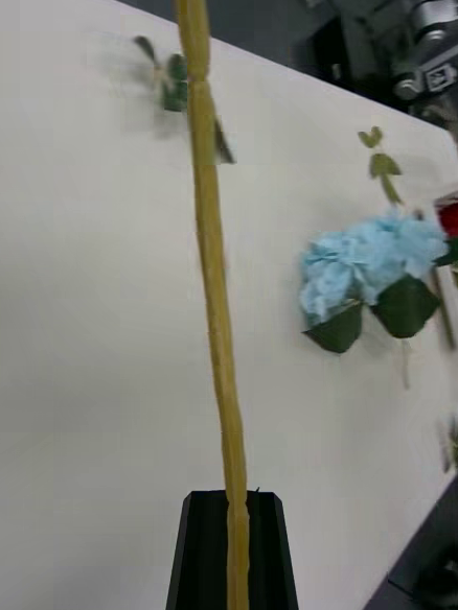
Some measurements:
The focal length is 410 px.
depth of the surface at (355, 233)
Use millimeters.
544
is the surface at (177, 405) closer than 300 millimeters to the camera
No
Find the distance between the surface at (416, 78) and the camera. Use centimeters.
213
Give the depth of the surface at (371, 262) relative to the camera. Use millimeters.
505
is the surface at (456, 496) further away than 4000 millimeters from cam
No
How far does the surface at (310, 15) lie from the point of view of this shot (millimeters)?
2225
